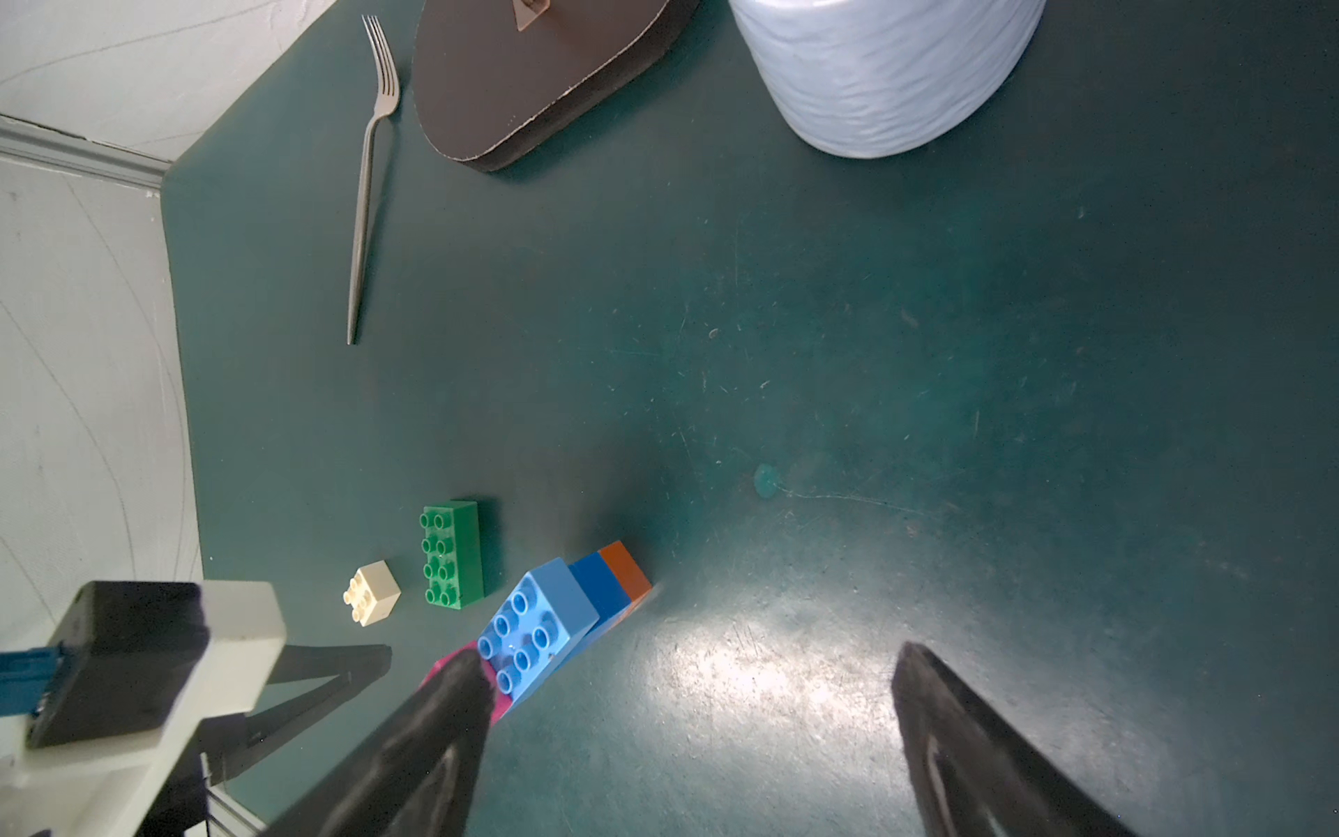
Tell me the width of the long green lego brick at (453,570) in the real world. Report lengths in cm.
3.9cm
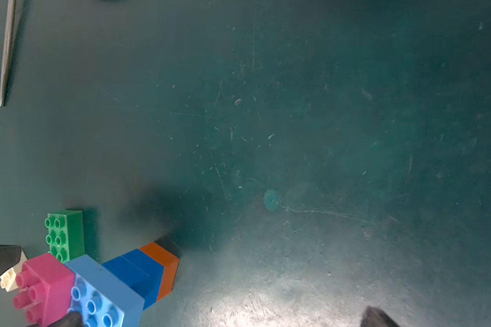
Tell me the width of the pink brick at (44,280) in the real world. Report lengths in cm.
3.5cm
